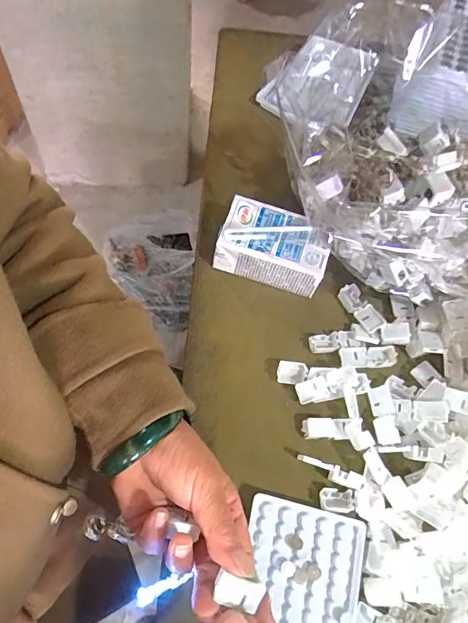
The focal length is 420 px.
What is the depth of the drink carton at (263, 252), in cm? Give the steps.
Opposite edges: (220, 230), (327, 264)
Actual span ≈ 11.2 cm
Apparent span = √((327 - 220)² + (264 - 230)²) = 112 px
Distance from the camera = focal length × actual span / apparent span = 420 × 11.2 / 112 = 42.0 cm
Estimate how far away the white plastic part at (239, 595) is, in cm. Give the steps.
Opposite edges: (213, 585), (263, 598)
Actual span ≈ 2.9 cm
Apparent span = √((263 - 213)² + (598 - 585)²) = 52 px
Distance from the camera = focal length × actual span / apparent span = 420 × 2.9 / 52 = 23.4 cm
